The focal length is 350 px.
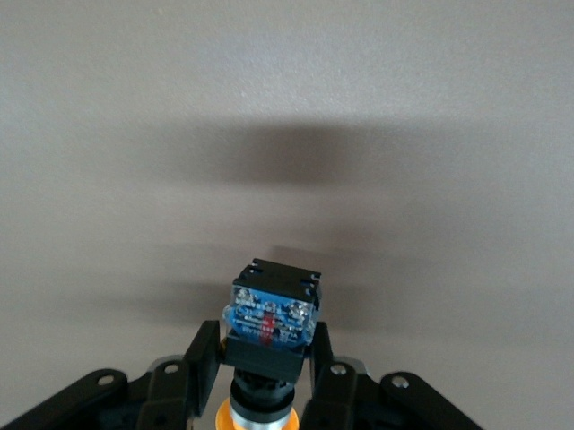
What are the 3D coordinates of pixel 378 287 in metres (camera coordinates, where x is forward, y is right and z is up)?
(0.188, 0.048, -0.038)

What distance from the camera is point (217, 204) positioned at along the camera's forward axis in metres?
0.182

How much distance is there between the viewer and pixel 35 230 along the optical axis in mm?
193

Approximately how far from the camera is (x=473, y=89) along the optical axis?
16.0 cm

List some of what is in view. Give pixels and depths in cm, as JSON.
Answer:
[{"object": "button", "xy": [271, 309], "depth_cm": 13.9}]

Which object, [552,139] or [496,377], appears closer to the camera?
[552,139]

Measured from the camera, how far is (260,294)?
0.456ft

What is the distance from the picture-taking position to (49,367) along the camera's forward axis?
0.710 ft

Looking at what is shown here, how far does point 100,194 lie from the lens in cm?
18.6

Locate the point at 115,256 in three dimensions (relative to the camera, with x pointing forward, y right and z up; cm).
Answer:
(19.4, -9.8, -2.3)

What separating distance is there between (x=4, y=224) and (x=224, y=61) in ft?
0.506

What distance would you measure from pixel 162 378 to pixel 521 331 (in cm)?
18.5

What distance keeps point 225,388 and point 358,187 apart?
146 millimetres

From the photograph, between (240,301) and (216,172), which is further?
(216,172)

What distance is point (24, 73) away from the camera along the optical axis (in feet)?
0.565

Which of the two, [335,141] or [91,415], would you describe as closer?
[91,415]

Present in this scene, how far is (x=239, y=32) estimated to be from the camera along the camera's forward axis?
0.527 feet
